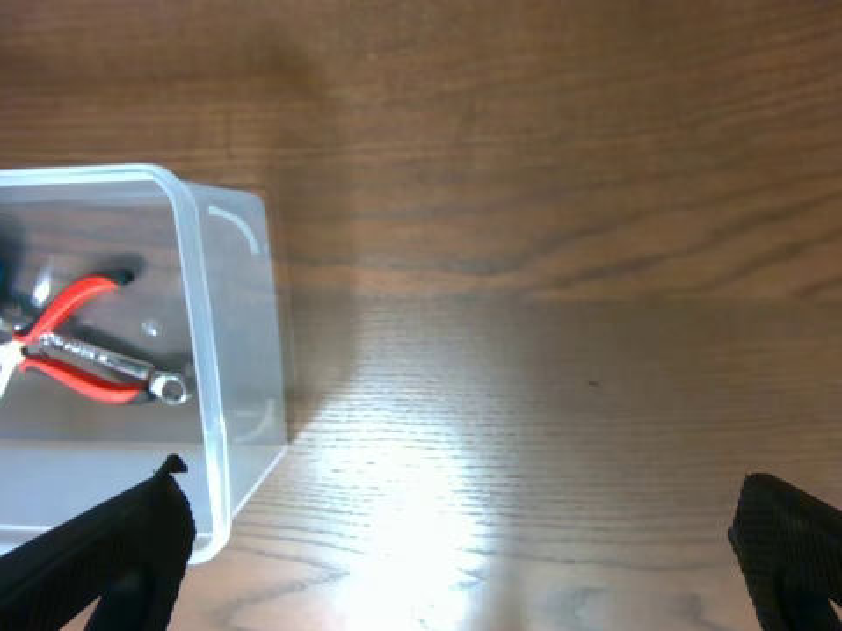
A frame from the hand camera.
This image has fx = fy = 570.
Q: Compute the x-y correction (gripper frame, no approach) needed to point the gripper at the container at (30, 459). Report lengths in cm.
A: Left by 28.8 centimeters, down by 17.6 centimeters.
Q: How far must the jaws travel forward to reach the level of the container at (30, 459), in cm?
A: Around 23.1 centimeters.
